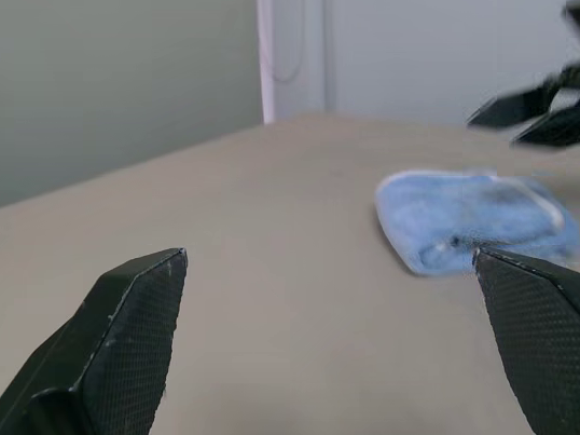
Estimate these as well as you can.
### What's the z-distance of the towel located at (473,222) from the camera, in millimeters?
Estimated at 366 mm.

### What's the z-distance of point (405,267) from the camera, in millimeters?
Estimated at 339 mm.

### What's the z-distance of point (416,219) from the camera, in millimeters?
Estimated at 369 mm.

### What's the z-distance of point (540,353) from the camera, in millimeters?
Estimated at 75 mm.

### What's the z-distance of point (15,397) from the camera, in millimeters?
Estimated at 56 mm.

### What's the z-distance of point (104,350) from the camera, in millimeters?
Estimated at 60 mm.

